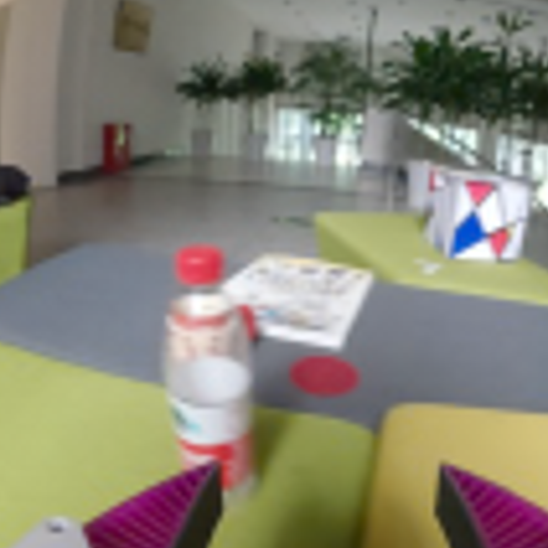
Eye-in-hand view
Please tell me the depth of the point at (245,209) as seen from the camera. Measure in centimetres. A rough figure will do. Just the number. 350
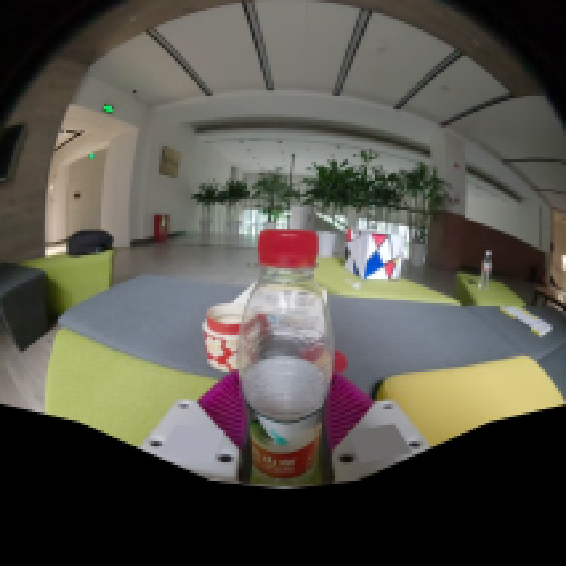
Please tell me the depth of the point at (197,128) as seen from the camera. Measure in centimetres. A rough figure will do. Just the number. 499
